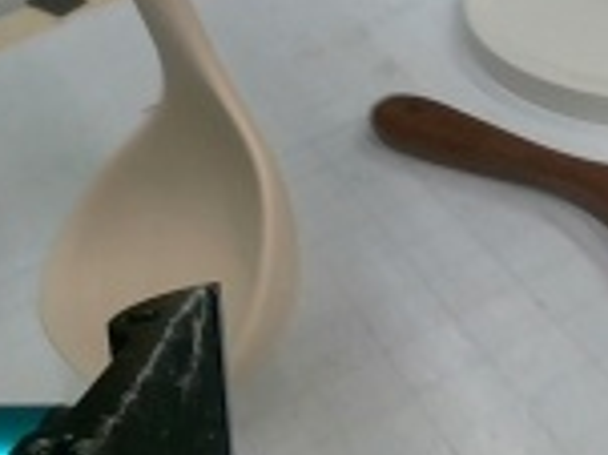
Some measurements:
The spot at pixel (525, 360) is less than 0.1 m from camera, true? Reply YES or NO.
NO
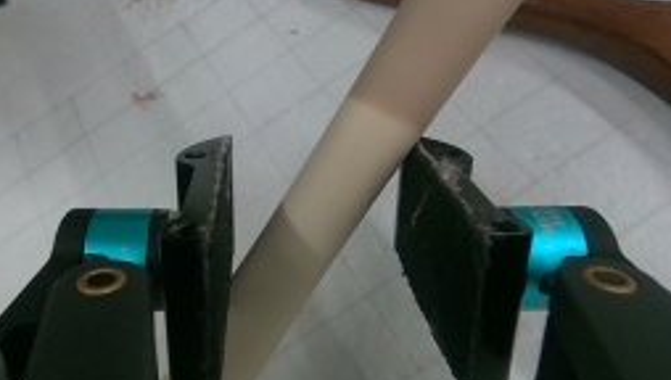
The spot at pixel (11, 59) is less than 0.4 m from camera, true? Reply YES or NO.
YES
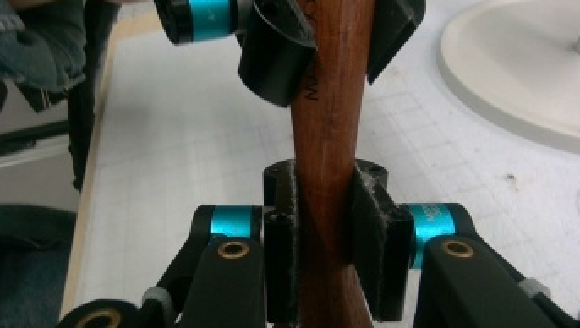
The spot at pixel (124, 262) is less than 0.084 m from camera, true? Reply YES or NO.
NO
